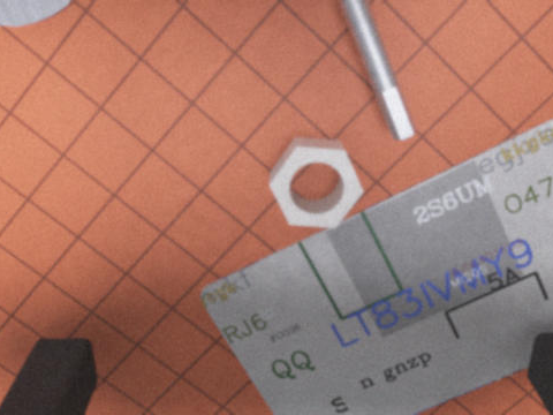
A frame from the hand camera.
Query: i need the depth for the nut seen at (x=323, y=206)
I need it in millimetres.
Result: Around 119 mm.
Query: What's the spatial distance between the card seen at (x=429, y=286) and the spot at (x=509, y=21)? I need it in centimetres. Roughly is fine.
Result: Around 6 cm, point to point.
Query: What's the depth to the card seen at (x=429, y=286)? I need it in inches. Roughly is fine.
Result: Somewhere near 5 in.
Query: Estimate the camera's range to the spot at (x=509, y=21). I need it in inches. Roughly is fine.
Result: 4 in or so.
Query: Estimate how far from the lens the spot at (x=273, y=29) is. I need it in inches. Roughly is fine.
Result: Roughly 4 in from the viewpoint.
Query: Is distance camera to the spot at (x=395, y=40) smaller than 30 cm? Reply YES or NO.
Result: YES.
